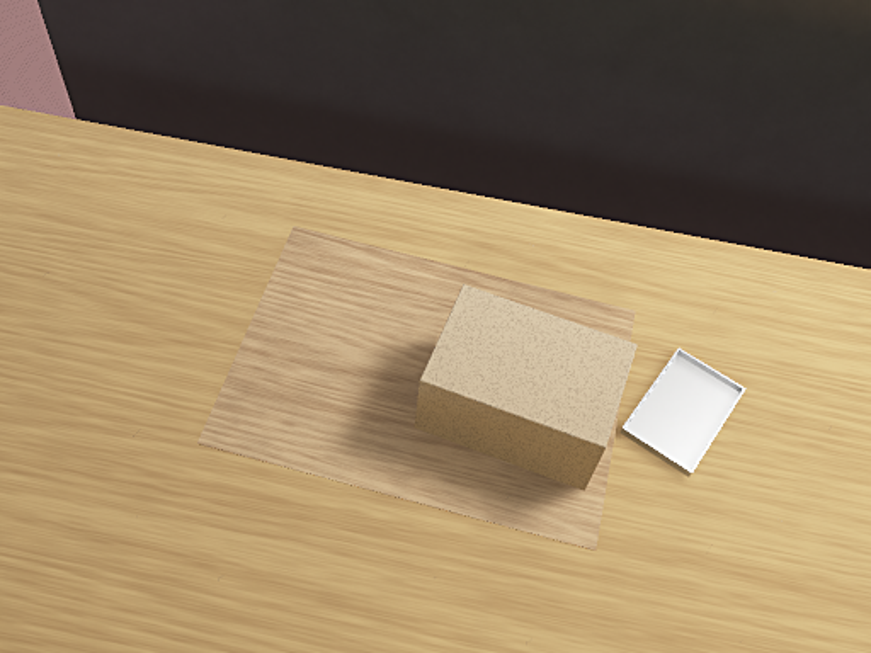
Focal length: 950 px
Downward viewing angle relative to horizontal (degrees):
56
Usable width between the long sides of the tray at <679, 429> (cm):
7.2
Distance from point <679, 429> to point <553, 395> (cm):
16.7
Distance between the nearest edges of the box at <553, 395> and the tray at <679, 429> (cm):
1.5
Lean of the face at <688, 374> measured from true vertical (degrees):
89
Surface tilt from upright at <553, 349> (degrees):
90
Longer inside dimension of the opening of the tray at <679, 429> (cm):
11.2
